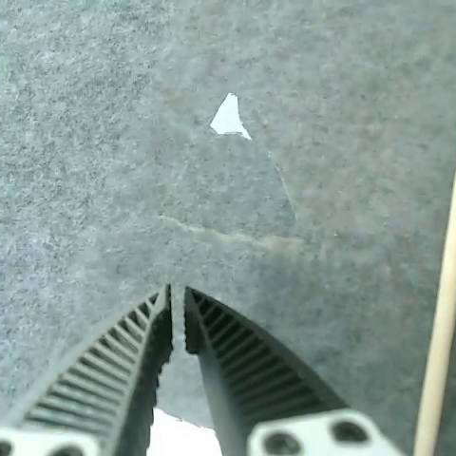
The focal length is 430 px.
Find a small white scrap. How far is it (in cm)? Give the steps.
Position in the image: (228, 117)
Opposite edges: (210, 126), (239, 116)
Size in the image = √((239 - 210)² + (126 - 116)²) = 31 px
True size ≈ 1.3 cm
Distance = focal length · true size / size in the image = 430 · 1.3 / 31 = 18.0 cm
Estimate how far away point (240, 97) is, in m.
0.19
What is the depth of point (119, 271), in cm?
18.5
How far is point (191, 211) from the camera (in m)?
0.18
